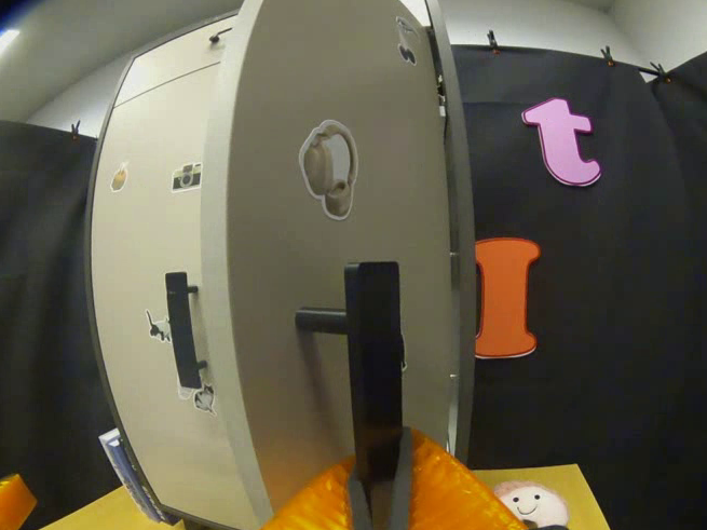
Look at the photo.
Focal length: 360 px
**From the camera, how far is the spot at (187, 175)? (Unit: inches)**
Depth: 6.9 in.

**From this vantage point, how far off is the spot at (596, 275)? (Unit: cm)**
Depth: 50.1 cm.

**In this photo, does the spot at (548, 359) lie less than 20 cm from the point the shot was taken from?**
no

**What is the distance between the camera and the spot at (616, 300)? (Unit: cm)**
It's roughly 49.2 cm from the lens.

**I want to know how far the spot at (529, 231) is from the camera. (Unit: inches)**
I'd estimate 20.9 in.

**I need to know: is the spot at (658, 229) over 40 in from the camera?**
no

